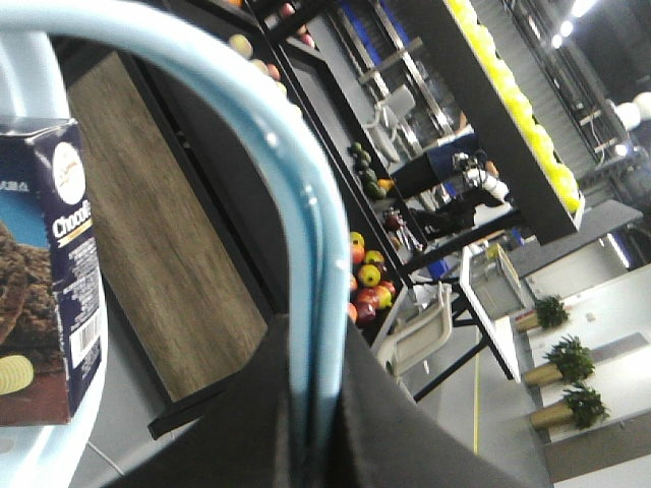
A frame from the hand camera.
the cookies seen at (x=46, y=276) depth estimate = 195 mm
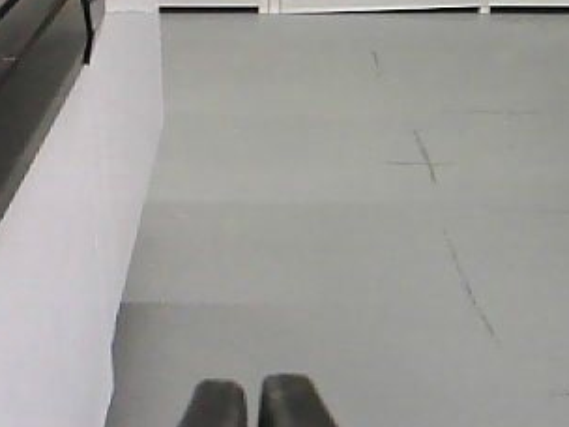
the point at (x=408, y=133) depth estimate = 2722 mm
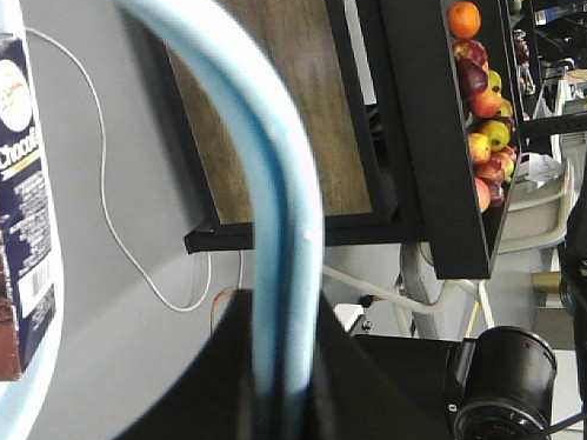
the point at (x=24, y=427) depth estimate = 242 mm
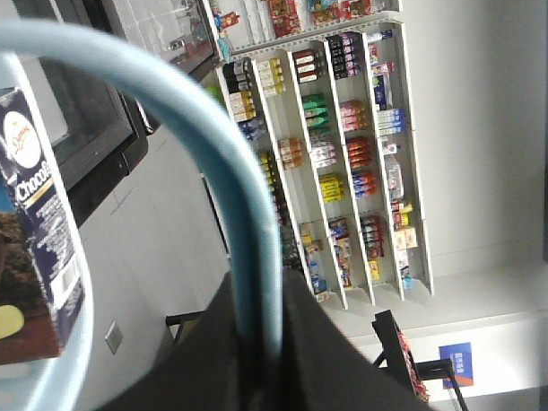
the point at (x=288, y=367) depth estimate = 76 mm
